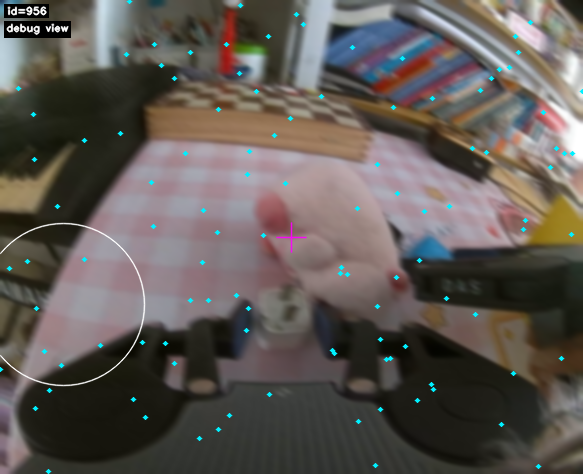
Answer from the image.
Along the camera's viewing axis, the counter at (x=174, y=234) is 8 inches out.
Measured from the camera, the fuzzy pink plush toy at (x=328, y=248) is 5 inches away.
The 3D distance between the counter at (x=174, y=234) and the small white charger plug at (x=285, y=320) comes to 5 inches.
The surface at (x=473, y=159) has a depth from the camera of 15 inches.
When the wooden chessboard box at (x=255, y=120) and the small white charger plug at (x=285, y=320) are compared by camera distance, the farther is the wooden chessboard box.
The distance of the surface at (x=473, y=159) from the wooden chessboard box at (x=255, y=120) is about 15 inches.
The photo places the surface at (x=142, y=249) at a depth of 7 inches.
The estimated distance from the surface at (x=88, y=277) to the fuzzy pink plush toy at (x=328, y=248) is 7 inches.
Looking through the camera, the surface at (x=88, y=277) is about 6 inches away.
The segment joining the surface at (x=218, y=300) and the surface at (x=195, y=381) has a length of 4 inches.
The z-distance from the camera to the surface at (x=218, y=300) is 7 inches.
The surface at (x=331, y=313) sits 5 inches from the camera.
